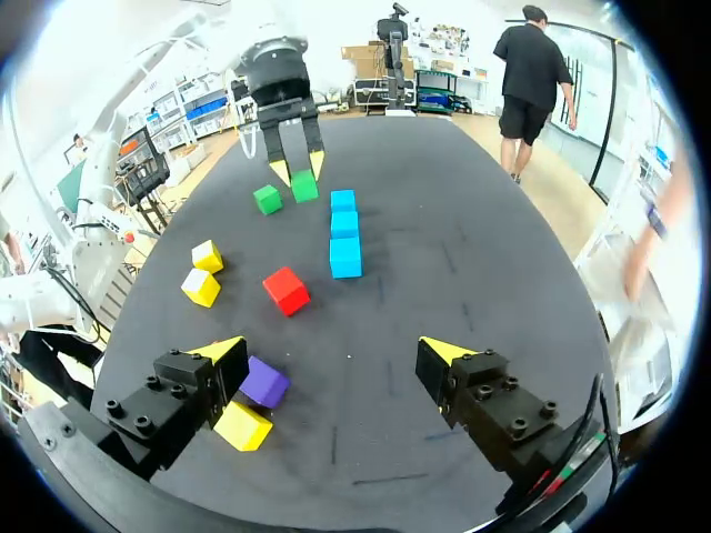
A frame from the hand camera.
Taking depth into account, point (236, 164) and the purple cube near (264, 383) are 20 in apart.
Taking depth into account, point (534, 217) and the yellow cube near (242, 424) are 18 in apart.
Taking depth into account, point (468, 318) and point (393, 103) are 101 in apart.
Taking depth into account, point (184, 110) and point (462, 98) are 202 in apart.
